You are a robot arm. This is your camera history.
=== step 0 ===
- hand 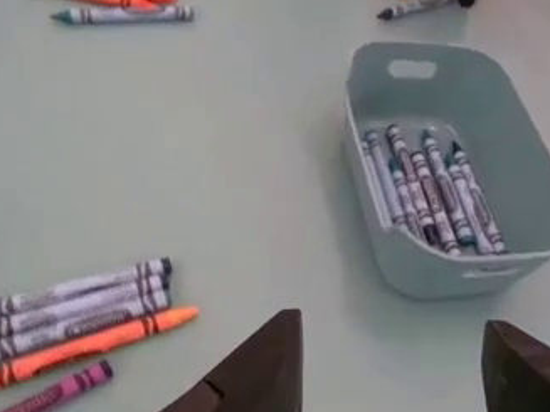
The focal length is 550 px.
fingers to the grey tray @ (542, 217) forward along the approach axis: 0.20m
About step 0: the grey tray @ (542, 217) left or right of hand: right
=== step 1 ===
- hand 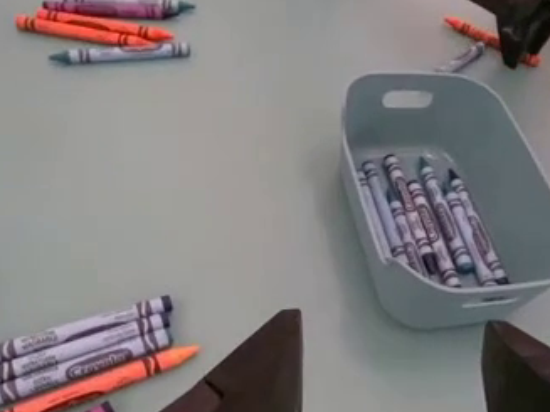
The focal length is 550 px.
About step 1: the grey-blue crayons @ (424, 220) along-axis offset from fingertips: 0.22m
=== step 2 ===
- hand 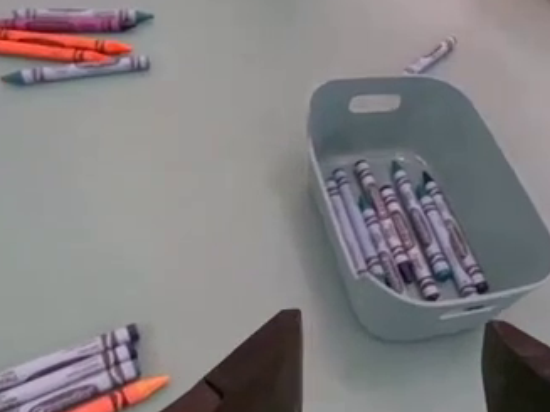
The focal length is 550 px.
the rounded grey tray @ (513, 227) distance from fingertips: 0.21m
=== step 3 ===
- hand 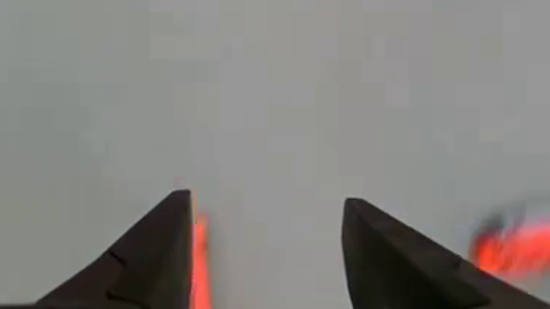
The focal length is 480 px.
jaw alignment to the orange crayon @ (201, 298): 0.02m left, then 0.09m down
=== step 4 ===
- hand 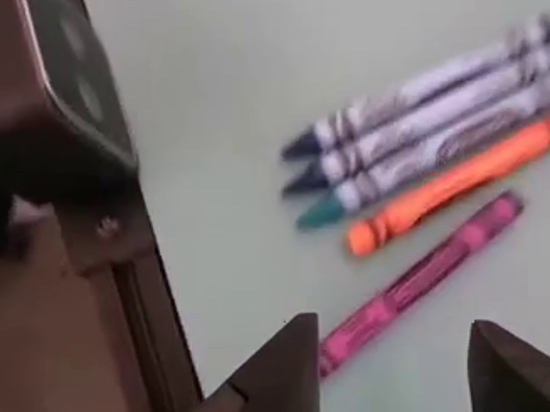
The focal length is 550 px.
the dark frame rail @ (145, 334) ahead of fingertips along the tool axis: 0.03m
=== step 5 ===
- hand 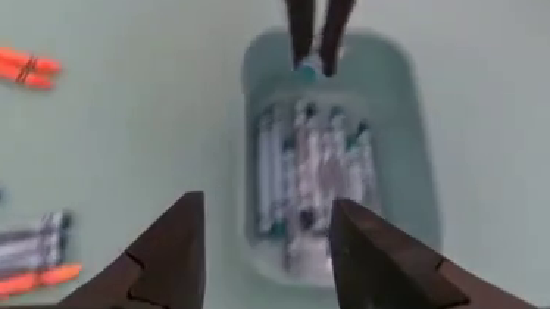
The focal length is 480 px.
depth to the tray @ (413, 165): 0.27m
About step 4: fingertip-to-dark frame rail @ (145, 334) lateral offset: 0.07m left
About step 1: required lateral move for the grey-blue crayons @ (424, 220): right
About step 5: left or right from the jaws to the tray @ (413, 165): right
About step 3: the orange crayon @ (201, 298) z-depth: 0.21m
